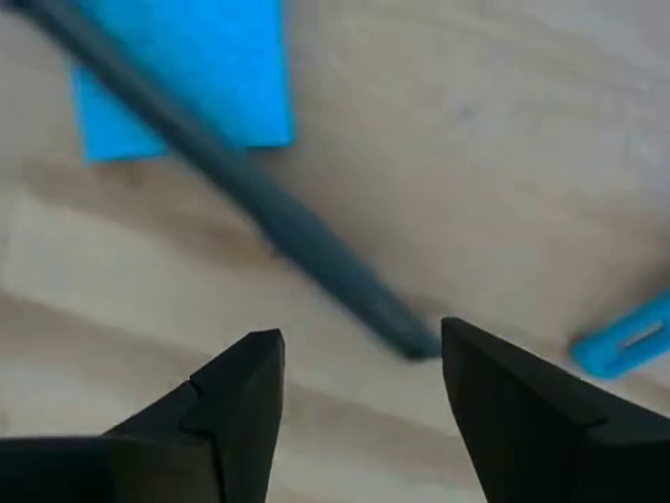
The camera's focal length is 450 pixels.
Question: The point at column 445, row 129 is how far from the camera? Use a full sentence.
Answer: From where the picture was taken, the point at column 445, row 129 is about 14.4cm away.

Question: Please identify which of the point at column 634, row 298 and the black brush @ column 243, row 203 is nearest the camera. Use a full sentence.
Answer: Between the point at column 634, row 298 and the black brush @ column 243, row 203, the one closer to the camera is the black brush @ column 243, row 203.

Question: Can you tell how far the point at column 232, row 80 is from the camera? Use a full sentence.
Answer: From the lens, the point at column 232, row 80 is about 12.1cm away.

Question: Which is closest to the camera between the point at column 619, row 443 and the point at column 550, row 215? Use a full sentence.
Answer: Measured from the camera, the closer of the point at column 619, row 443 and the point at column 550, row 215 is the point at column 619, row 443.

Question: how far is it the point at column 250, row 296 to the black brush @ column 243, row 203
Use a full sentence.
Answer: The segment joining the point at column 250, row 296 and the black brush @ column 243, row 203 has a length of 3.7cm.

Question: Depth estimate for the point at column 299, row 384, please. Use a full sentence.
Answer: The point at column 299, row 384 lies at roughly 16.4cm from the camera.

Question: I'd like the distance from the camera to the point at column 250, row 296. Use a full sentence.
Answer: From where the picture was taken, the point at column 250, row 296 is about 15.4cm away.

